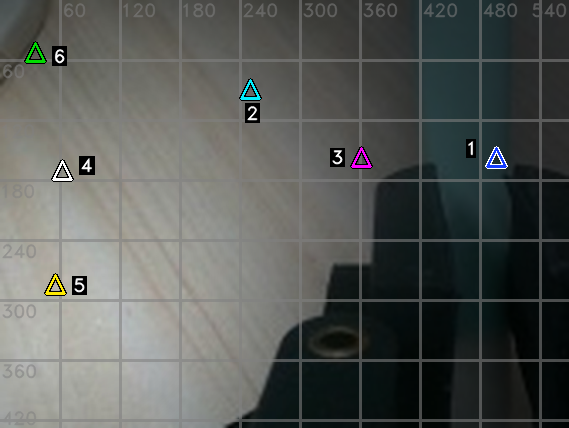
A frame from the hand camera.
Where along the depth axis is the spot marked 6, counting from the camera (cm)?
about 17.3 centimetres
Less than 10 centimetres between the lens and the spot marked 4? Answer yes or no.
no
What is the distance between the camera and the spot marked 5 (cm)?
about 14.4 centimetres
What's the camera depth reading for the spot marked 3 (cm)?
about 14.0 centimetres
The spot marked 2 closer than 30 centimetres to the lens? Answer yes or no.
yes
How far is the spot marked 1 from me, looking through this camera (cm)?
about 9.5 centimetres
